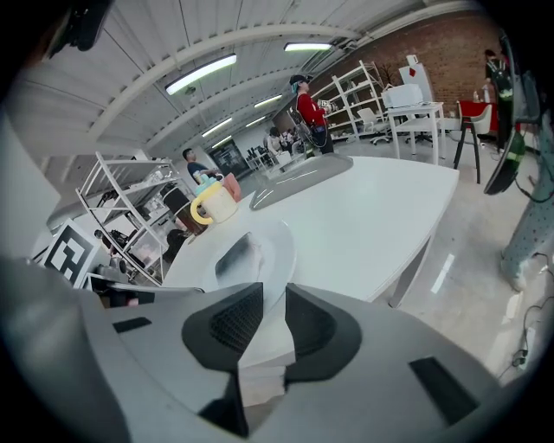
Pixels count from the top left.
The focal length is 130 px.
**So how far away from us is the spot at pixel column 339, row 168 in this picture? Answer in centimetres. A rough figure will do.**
34 centimetres from the camera.

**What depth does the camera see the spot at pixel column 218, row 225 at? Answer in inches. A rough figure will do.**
The depth is 19 inches.

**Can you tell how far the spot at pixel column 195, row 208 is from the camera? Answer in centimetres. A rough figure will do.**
Roughly 43 centimetres from the viewpoint.

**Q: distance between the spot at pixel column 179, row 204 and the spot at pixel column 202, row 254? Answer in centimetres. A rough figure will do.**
It's about 26 centimetres.

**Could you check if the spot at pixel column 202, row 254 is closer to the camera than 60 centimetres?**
yes

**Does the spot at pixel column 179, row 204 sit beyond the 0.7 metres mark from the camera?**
no

